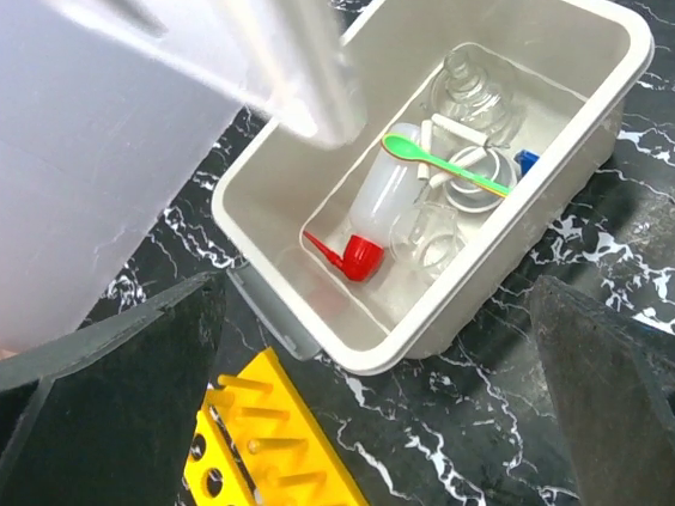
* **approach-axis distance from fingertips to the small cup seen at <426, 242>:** 0.212 metres
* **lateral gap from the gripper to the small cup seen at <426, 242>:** Right by 0.041 metres
